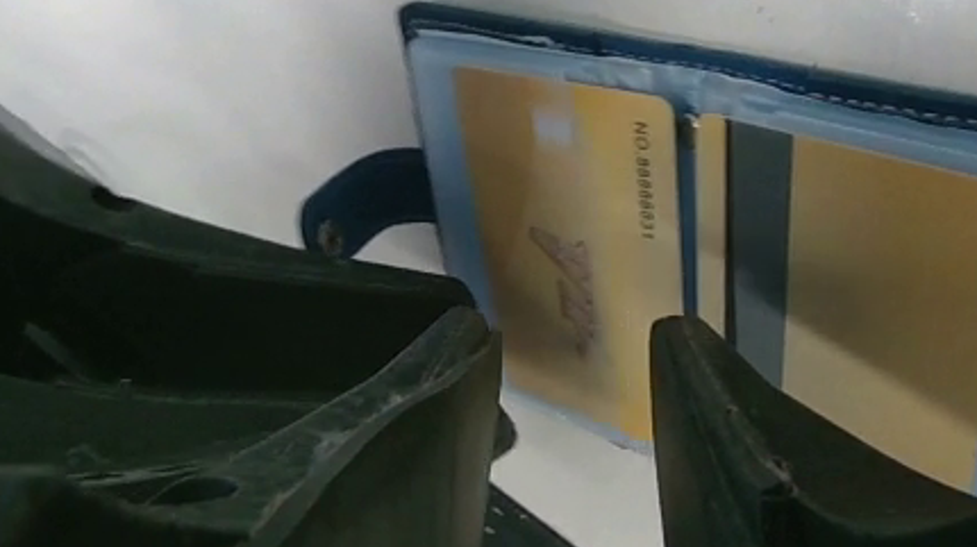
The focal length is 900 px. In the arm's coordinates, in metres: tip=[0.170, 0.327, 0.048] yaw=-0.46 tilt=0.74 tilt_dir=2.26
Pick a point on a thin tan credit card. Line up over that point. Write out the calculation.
Thin tan credit card: at (571, 160)
Spot straight below the gripper: (678, 246)
Error right in the picture ~ -0.027 m
Error up in the picture ~ 0.009 m
Picture right, in the arm's axes = (cos(yaw), sin(yaw)) = (cos(-0.46), sin(-0.46)) = (0.896, -0.444)
Picture up, in the arm's axes = (-sin(yaw), cos(yaw)) = (0.444, 0.896)
Move = error right * picture right + error up * picture up = -0.027 * (0.896, -0.444) + 0.009 * (0.444, 0.896) = (-0.020, 0.020) m
New position = tip + move = (0.170, 0.327) + (-0.020, 0.020) = (0.150, 0.347) m
Length of the move = sqrt((-0.020)**2 + 0.020**2) = 0.028 m
Lined up before moving (within 0.02 m)? 0.028 >= 0.02, so no
